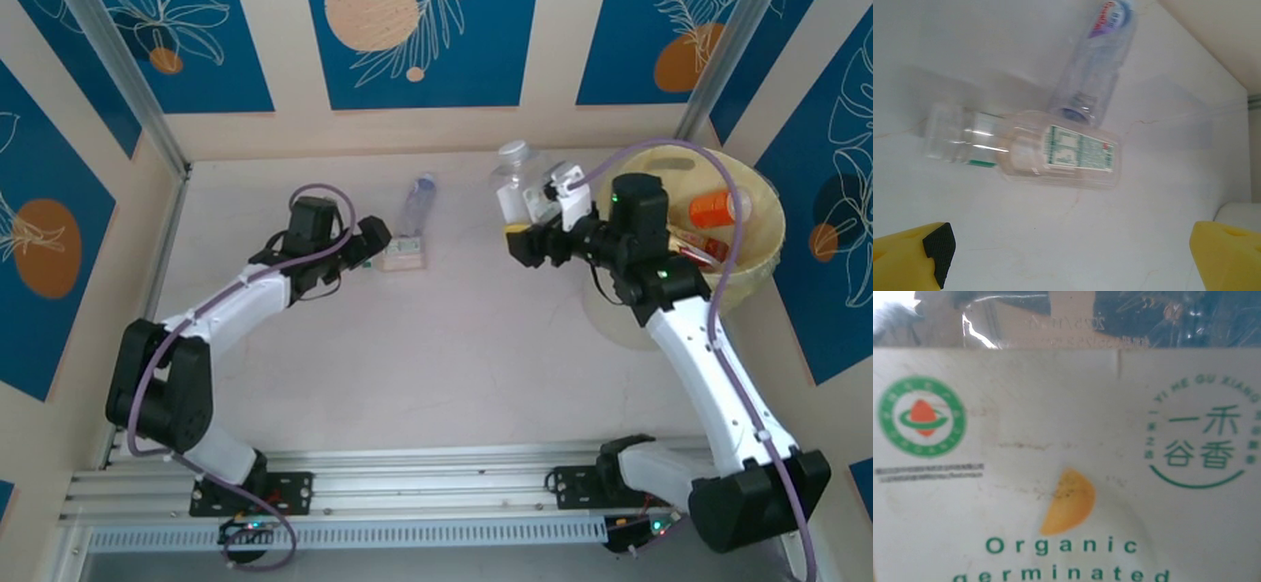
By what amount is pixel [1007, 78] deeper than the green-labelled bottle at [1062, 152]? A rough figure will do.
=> Around 4 centimeters
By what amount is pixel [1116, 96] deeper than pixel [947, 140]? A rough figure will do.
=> Around 17 centimeters
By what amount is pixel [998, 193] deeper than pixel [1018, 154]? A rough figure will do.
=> Around 4 centimeters
